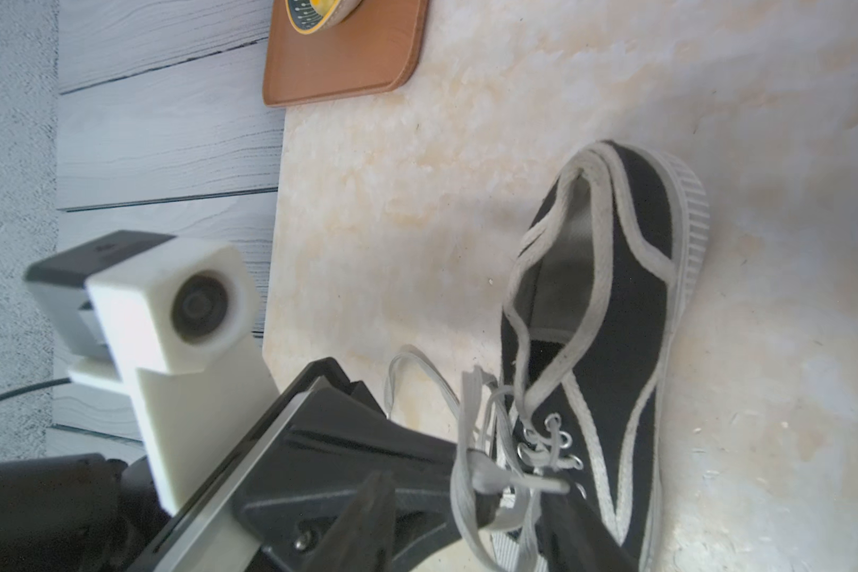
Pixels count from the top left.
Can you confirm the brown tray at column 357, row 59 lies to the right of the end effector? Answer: no
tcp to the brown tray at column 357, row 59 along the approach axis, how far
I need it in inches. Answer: 14.6 inches
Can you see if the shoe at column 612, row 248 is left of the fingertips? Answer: no
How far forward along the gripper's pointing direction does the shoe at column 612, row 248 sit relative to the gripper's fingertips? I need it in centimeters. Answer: 6.1 centimeters
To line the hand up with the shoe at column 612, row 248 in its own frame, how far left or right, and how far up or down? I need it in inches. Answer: right 2.1 inches, up 1.4 inches
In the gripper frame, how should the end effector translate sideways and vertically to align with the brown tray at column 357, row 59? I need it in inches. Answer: left 4.8 inches, up 4.3 inches
